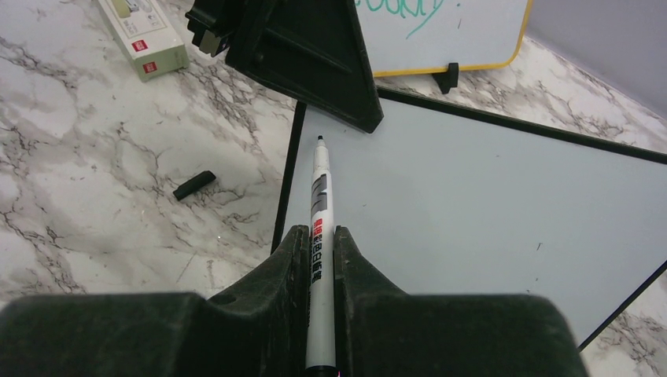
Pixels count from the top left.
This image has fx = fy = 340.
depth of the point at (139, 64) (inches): 13.7
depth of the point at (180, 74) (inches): 15.1
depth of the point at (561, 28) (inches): 20.9
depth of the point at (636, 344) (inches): 15.0
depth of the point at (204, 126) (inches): 14.4
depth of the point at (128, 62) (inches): 14.7
